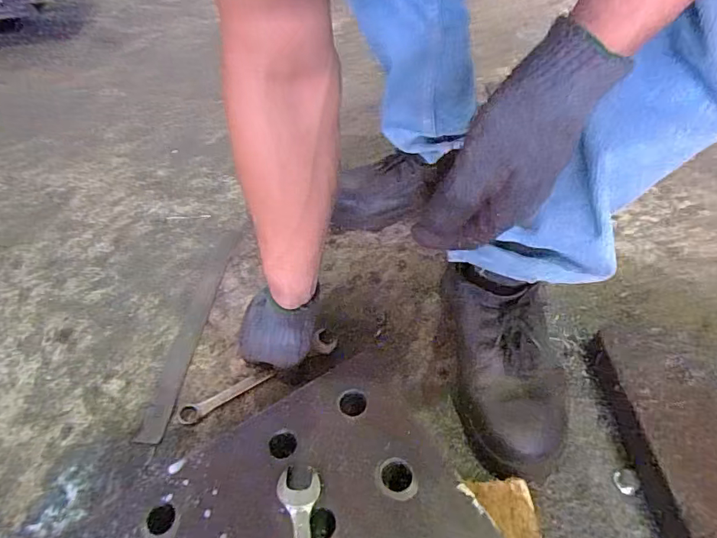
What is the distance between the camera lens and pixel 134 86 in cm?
96.8

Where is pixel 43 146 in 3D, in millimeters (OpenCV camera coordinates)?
(-575, -223, 810)

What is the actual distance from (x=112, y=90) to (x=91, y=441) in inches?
29.63

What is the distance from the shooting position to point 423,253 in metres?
0.670

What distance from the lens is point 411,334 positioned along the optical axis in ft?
1.900

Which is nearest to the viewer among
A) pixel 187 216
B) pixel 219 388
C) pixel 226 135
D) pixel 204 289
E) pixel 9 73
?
pixel 219 388

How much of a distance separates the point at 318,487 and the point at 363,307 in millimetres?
260

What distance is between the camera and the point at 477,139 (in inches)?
11.55

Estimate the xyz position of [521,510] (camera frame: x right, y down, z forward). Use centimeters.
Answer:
(14.1, 21.0, 41.6)

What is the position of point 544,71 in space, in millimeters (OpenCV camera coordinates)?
(106, -113, 275)

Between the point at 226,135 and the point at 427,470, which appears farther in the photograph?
the point at 226,135

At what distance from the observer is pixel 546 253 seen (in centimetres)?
45.2

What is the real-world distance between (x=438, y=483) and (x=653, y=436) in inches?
8.66

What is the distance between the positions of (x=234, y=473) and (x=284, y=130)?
0.990 feet

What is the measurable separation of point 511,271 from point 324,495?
27.3 centimetres

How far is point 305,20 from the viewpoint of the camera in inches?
10.97

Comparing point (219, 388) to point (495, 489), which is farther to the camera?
point (219, 388)

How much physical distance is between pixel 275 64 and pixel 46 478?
1.615 feet

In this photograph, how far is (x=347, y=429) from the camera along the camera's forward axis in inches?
16.80

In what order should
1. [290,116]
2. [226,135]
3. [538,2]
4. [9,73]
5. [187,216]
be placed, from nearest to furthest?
[290,116], [187,216], [226,135], [9,73], [538,2]

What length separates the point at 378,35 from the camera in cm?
49.5

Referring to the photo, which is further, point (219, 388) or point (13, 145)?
point (13, 145)

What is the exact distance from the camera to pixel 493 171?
292mm
